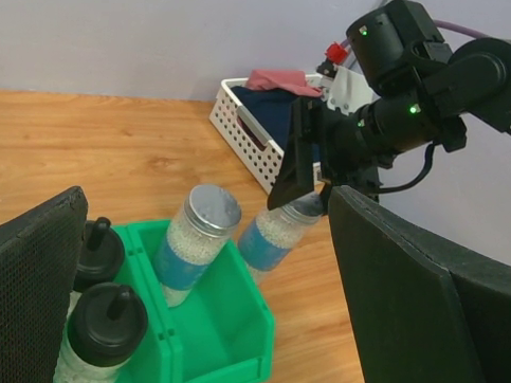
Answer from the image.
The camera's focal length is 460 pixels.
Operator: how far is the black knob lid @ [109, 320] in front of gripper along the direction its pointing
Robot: 36 mm
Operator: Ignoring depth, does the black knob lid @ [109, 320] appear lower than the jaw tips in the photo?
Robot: Yes
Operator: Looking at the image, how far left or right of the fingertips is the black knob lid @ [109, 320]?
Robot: Left 82 mm
